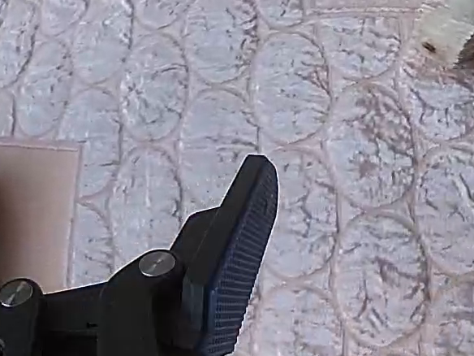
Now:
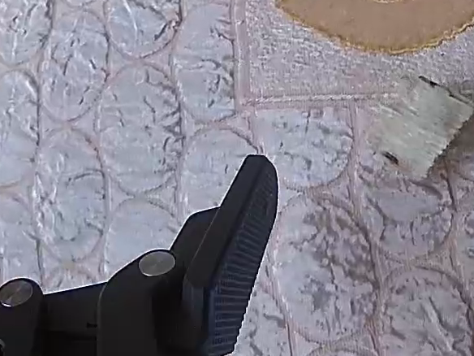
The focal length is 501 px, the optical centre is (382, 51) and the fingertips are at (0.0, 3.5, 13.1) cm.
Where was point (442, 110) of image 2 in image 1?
[471, 6]
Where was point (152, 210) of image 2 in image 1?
[227, 96]
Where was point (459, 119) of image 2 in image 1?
out of view
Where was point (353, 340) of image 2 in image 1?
[392, 208]
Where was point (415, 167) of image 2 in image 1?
[449, 52]
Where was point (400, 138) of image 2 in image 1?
[437, 29]
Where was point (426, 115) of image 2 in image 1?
[458, 9]
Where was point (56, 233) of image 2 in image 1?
[139, 117]
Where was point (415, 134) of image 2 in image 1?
[448, 24]
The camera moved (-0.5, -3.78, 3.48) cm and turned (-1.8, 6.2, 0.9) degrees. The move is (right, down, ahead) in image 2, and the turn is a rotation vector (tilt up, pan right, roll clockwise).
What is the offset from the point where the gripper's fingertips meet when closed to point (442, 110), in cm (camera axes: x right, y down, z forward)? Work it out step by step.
In image 1: (471, 6)
Lens distortion: small
Corrected for the turn = (471, 6) rotated by (1.8, -6.2, -0.9) degrees = (415, -10)
Parallax in y = -10 - 110 = -120 px
Pixels from centre = -10 - 51 = -61 px
Depth = (focal length * move down - pixels from centre * move ahead) / parallax = (501 * (-3.78) - (-61) * 3.48) / (-120) = (-1893.78 - (-212.28)) / (-120) = -1681.5 / (-120) = 14.0 cm
Right of the camera = (x - centre x) * depth / focal length = (442 - 382) * 14.0 / 501 = 1.7 cm
Down from the camera = (y - centre y) * depth / focal length = (110 - 51) * 14.0 / 501 = 1.6 cm
From the fingertips = (right, down, depth) - fingertips = (1.7, 1.6, 14.0) - (0.0, 3.5, 13.1) = (1.7, -1.9, 0.9) cm
Between the fingers? maybe
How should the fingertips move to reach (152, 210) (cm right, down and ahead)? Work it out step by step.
In image 1: (227, 96)
Lens distortion: too large to triangulate
Depth ≈ 14.0 cm
Right of the camera ≈ -7.2 cm
Down from the camera ≈ 5.0 cm
From the fingertips = (right, down, depth) - fingertips = (-7.2, 5.0, 14.0) - (0.0, 3.5, 13.1) = (-7.2, 1.5, 0.9) cm
Between the fingers? no
